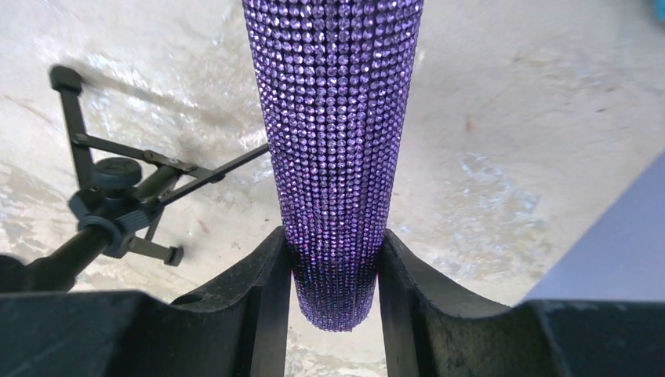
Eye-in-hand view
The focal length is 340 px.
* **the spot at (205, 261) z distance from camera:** 30.2cm.
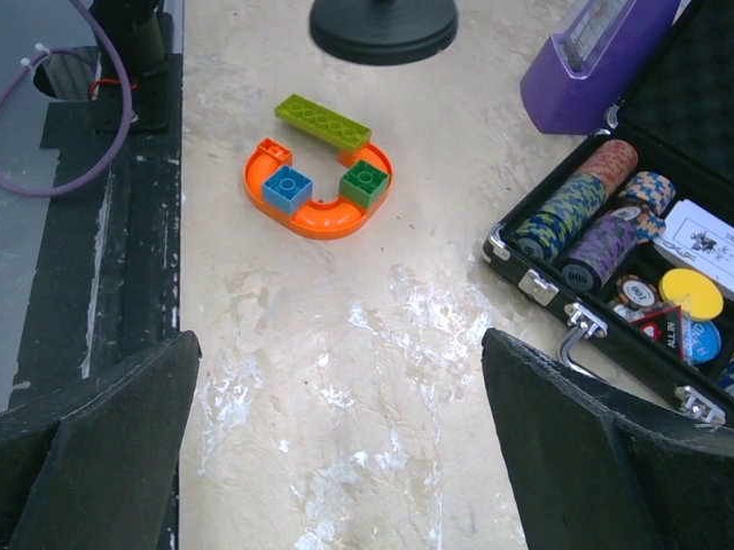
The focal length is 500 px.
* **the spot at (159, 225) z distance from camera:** 42.5cm.
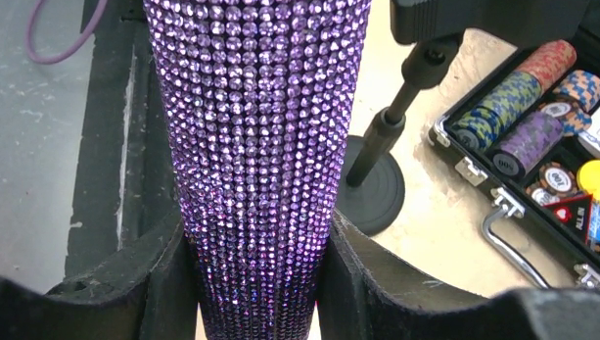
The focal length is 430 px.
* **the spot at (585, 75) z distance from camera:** 47.5cm.
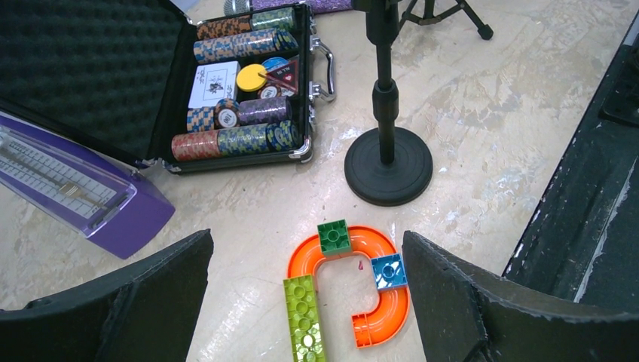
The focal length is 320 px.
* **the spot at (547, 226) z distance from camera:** 34.7cm.
